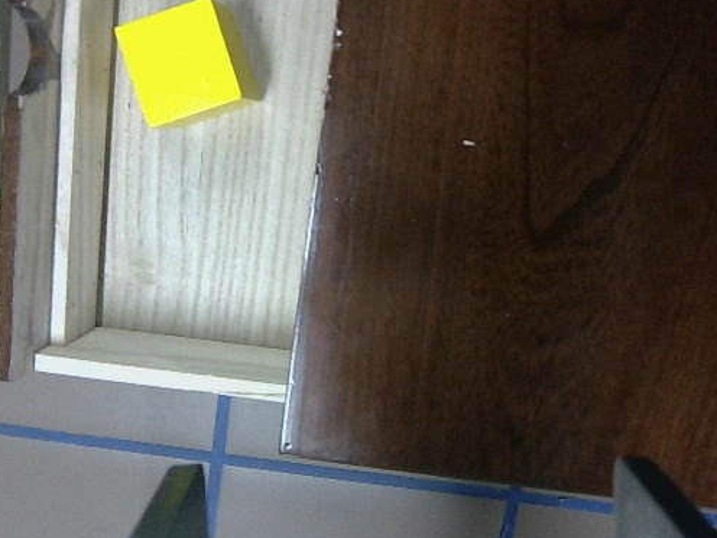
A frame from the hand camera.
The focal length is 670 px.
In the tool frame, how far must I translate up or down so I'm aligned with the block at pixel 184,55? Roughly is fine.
Move 12 cm up.
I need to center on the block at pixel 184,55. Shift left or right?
From what I can see, left.
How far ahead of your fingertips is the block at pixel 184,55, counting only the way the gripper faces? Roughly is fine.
Roughly 17 cm ahead of the tips.
